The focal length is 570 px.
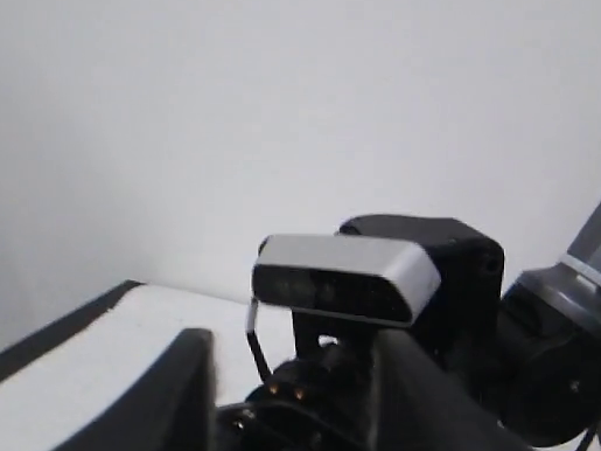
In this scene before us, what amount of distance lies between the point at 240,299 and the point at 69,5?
1.461 feet

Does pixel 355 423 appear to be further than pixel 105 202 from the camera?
No

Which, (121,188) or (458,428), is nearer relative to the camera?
(458,428)

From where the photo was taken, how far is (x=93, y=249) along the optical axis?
0.835 metres

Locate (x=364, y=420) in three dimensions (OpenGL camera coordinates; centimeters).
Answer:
(2.3, -7.1, -21.3)

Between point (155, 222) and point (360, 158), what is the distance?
304 millimetres

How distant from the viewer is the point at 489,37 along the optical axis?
2.011ft

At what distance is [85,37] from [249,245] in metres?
0.341

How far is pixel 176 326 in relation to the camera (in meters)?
0.709

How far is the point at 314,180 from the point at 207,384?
0.610m

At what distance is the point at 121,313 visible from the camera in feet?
2.391

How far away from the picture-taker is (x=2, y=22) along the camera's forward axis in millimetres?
754

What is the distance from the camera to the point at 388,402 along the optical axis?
0.342 ft

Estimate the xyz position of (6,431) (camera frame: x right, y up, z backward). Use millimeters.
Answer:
(-254, -178, -499)

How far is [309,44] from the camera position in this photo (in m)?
0.662

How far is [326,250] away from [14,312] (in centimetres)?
84.2

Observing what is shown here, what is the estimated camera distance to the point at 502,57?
617 millimetres

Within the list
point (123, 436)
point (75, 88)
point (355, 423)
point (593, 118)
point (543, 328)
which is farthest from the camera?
point (75, 88)

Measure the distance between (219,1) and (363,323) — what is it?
1.793ft

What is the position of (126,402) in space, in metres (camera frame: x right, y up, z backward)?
(-0.026, -0.026, -0.086)

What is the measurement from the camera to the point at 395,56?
64.3cm

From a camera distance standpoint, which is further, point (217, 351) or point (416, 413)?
point (217, 351)

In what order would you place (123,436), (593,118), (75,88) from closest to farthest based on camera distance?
(123,436), (593,118), (75,88)
